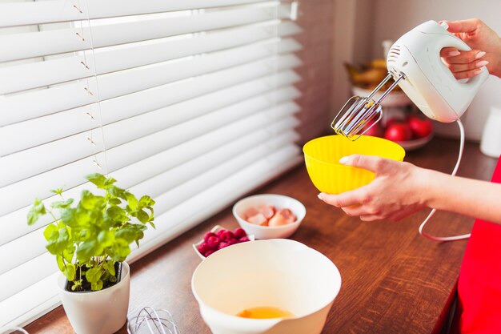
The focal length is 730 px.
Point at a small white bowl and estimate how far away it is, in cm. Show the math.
Position in the image: (276, 203)
Edge pixels: (233, 214), (303, 216)
Apparent size = √((303 - 233)² + (216 - 214)²) = 70 px
Actual size ≈ 13.3 cm
Distance = focal length · actual size / apparent size = 730 · 13.3 / 70 = 138.7 cm
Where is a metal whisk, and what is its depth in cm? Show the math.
Position in the image: (361, 111)
Edge pixels: (338, 134), (402, 74)
Apparent size = √((402 - 338)² + (134 - 74)²) = 88 px
Actual size ≈ 14.2 cm
Distance = focal length · actual size / apparent size = 730 · 14.2 / 88 = 117.8 cm
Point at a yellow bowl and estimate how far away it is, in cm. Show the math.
Position in the image: (338, 172)
Edge pixels: (306, 169), (402, 148)
Apparent size = √((402 - 306)² + (169 - 148)²) = 98 px
Actual size ≈ 15.5 cm
Distance = focal length · actual size / apparent size = 730 · 15.5 / 98 = 115.5 cm
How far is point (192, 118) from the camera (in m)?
1.351
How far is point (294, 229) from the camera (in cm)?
132.4
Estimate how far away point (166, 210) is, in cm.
133.9
